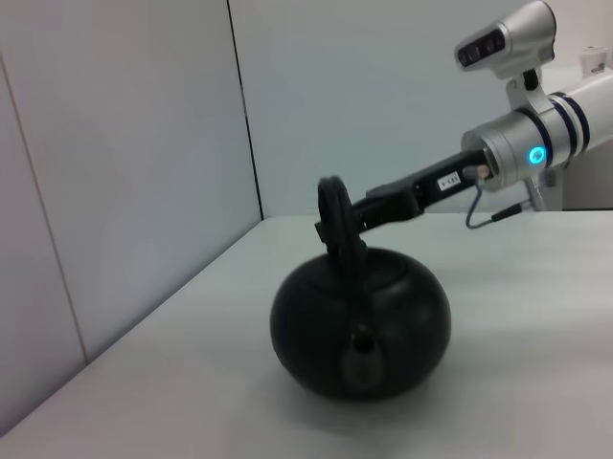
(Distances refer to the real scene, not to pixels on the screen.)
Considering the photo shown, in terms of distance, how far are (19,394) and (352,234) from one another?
0.315 metres

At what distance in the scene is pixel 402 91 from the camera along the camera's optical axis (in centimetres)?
79.9

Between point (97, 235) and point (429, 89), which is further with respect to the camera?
point (429, 89)

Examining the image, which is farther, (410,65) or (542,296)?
(410,65)

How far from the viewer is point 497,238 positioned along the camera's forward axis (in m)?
0.705

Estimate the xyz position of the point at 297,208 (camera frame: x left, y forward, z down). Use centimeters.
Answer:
(0.4, 90.6, -3.6)

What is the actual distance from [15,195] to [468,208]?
22.79 inches

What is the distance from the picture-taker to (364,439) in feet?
1.306

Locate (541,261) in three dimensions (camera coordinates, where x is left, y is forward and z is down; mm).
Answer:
(-257, 626, 32)

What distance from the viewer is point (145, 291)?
648 millimetres

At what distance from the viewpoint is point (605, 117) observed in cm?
46.2

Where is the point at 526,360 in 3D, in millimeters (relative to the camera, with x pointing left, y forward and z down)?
(-176, 458, 101)

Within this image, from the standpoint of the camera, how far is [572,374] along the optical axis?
43.4cm

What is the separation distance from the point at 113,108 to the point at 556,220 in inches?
21.20

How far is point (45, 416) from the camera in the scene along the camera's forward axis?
48.0 cm

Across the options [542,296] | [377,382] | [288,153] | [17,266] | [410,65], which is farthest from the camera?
[288,153]

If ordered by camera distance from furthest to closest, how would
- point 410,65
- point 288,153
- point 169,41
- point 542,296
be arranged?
point 288,153
point 410,65
point 169,41
point 542,296

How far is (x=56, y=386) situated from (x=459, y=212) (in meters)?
0.559

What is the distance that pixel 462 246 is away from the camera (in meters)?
0.698

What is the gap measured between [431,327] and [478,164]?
0.142m

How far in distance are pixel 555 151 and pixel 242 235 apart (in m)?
0.493

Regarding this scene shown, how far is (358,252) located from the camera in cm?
41.0

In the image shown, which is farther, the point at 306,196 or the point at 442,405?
the point at 306,196
